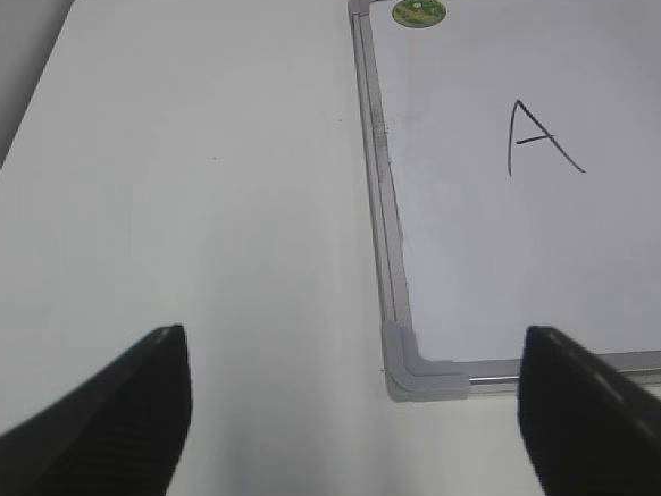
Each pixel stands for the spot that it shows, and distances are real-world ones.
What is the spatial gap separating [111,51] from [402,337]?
17.23 inches

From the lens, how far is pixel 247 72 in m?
0.545

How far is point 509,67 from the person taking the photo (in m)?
0.516

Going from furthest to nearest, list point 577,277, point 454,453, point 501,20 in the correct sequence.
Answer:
point 501,20 > point 577,277 > point 454,453

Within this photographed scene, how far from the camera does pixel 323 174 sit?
0.460 m

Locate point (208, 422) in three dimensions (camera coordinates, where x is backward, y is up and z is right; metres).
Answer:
(-0.350, -0.107, -0.075)

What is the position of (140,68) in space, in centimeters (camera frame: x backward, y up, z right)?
(-56.1, 18.2, -19.2)

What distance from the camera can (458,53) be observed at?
0.532m

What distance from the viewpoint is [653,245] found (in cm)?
39.5

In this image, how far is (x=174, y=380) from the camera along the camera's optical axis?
0.369 feet

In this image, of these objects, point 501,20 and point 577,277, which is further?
point 501,20

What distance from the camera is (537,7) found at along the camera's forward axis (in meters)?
0.566

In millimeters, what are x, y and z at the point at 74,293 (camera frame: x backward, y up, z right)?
(-411, -33, -186)

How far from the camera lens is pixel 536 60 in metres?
0.518

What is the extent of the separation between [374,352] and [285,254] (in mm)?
101

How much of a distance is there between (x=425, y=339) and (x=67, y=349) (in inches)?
9.46

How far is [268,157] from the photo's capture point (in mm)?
476

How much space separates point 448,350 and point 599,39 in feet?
1.189

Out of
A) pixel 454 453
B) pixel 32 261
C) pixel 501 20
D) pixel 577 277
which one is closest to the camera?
pixel 454 453

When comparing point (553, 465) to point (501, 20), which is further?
point (501, 20)

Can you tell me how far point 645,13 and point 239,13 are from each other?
418 millimetres

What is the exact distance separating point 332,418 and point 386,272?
0.107 meters

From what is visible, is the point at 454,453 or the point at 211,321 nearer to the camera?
the point at 454,453
